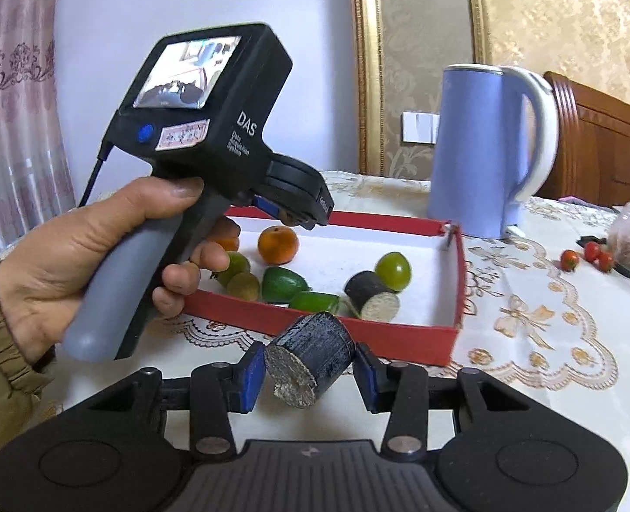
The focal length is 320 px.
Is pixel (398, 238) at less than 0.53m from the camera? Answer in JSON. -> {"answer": true}
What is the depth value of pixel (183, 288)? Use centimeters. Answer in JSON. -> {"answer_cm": 16.0}
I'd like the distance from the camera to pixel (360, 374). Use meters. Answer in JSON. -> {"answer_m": 0.114}
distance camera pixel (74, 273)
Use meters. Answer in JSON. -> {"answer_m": 0.125}
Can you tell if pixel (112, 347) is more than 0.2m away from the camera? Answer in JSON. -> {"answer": false}
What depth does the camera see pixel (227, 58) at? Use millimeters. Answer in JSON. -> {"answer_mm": 127}
